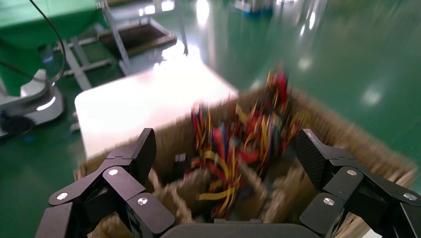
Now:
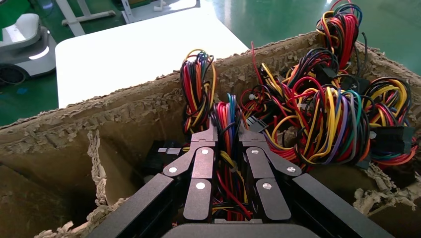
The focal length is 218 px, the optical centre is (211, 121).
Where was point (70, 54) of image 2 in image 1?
[89, 108]
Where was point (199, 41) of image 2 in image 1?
[192, 87]
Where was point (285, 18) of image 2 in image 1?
[262, 56]
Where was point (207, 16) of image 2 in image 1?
[197, 65]
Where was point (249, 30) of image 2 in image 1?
[233, 69]
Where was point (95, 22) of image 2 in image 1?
[94, 71]
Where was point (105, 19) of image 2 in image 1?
[103, 68]
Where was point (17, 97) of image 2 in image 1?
[25, 145]
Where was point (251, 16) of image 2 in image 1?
[234, 57]
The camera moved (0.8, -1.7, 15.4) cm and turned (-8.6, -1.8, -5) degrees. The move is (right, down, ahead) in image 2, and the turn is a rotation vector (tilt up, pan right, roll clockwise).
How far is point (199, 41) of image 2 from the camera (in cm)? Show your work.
In image 1: (192, 87)
Lens distortion: small
Corrected for the turn = (192, 87) rotated by (8.6, 1.8, 5) degrees = (203, 51)
Parallax in y = 51 − 41 = 10 px
Pixels from centre = 51 − 121 = -70 px
Depth = (focal length × move down − pixels from centre × move ahead) / parallax = (218 × (-1.7) − (-70) × 15.4) / 10 = (-370.6 − (-1078)) / 10 = 707.4 / 10 = 70.7 cm
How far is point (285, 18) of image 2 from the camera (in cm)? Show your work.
In image 1: (262, 56)
Lens distortion: small
Corrected for the turn = (262, 56) rotated by (8.6, 1.8, 5) degrees = (280, 23)
Parallax in x = 280 − 285 = -5 px, too small to triangulate
Depth ≈ 186.2 cm
